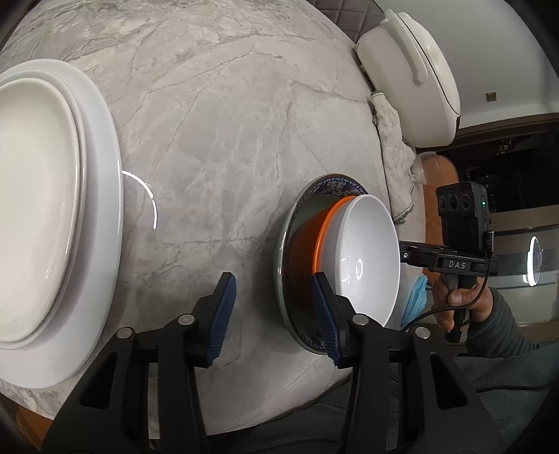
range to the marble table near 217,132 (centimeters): 15.9
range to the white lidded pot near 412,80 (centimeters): 28.7
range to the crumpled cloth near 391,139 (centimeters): 33.7
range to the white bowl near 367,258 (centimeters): 17.7
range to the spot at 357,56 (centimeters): 39.5
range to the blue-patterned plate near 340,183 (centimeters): 16.5
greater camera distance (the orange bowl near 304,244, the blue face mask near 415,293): blue face mask
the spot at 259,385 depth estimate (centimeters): 16.1
